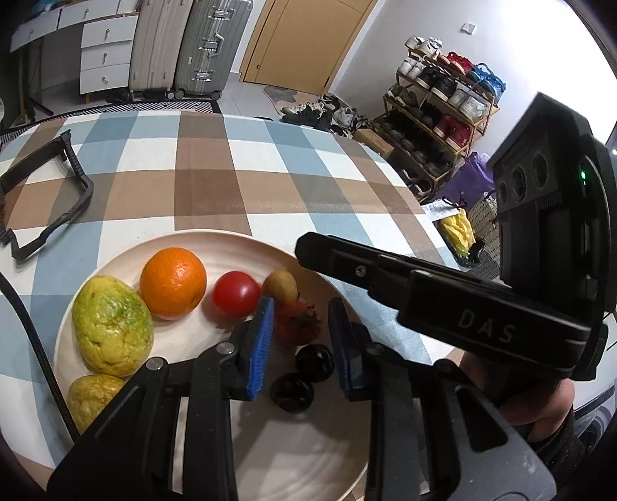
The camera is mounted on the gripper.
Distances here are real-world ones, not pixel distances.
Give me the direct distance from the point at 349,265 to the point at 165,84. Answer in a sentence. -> Going straight from the point at 349,265 to the point at 165,84 covers 156.6 cm.
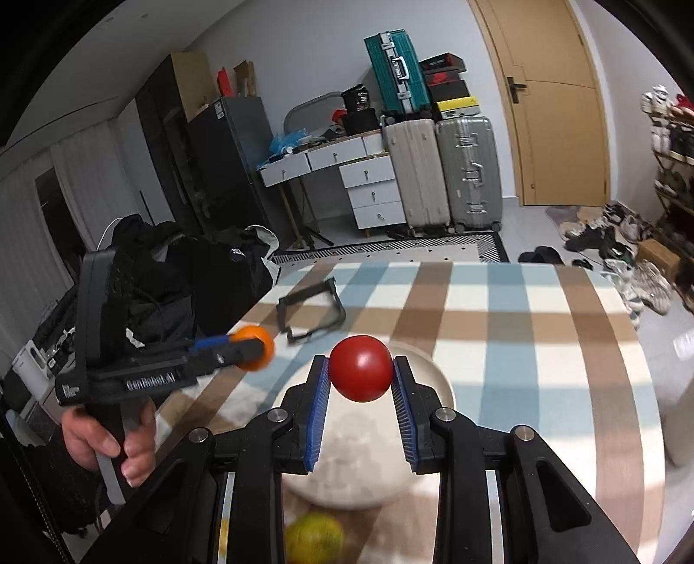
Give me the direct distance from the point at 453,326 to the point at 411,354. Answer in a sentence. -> Going straight from the point at 453,326 to the point at 411,354 covers 9.1 cm.
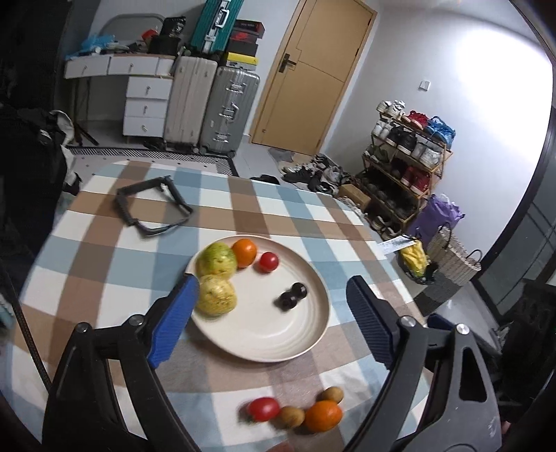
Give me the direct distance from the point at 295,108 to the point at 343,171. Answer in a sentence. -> Going straight from the point at 295,108 to the point at 343,171 covers 86.5 cm.
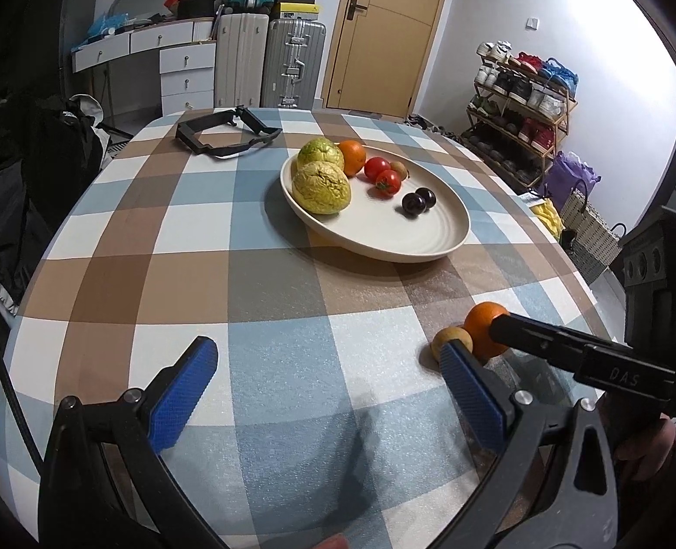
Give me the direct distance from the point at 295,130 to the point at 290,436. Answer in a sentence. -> Going straight from the point at 295,130 to the point at 290,436 covers 41.1 cm.
